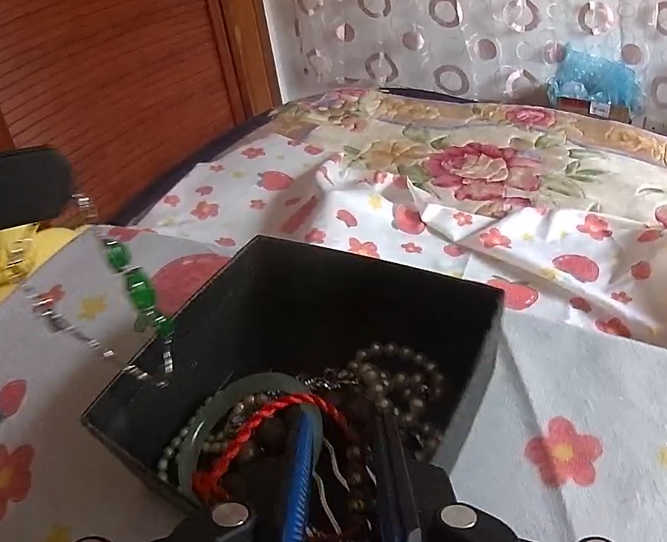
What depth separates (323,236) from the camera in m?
0.653

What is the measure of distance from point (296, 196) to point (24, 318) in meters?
0.588

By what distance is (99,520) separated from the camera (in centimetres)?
17.5

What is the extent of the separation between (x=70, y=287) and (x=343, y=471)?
29.4cm

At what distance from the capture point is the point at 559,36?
1523mm

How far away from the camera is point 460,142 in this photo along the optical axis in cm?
107.9

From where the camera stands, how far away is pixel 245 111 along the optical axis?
51.97 inches

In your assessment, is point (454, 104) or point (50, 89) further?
point (454, 104)

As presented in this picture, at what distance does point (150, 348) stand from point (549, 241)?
0.693 meters

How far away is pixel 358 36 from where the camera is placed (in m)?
1.919

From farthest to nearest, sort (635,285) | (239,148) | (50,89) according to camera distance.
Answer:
(239,148), (50,89), (635,285)

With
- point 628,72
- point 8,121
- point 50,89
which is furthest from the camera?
point 628,72

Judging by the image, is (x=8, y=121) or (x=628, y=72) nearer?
(x=8, y=121)

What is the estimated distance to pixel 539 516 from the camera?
14.9cm

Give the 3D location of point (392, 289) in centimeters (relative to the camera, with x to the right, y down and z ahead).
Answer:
(2.6, 0.8, 19.9)

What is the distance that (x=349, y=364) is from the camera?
0.219 meters

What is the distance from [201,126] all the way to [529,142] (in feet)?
2.809

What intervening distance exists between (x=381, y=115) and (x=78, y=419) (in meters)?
1.170

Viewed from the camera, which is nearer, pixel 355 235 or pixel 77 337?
pixel 77 337

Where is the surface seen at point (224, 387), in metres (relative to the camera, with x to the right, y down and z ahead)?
(-0.056, 0.058, 0.222)

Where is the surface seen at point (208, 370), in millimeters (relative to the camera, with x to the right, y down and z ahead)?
(-61, 48, 214)

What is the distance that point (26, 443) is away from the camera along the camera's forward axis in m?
0.215

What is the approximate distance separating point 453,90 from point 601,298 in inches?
61.44
